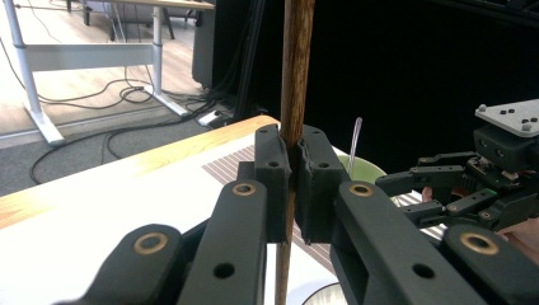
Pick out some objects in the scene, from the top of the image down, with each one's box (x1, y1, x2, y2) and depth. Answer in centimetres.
- white metal desk: [4, 0, 214, 146], 143.2 cm
- white power strip: [198, 111, 221, 127], 192.6 cm
- metal spoon: [348, 117, 362, 179], 49.0 cm
- striped placemat: [202, 145, 444, 274], 49.7 cm

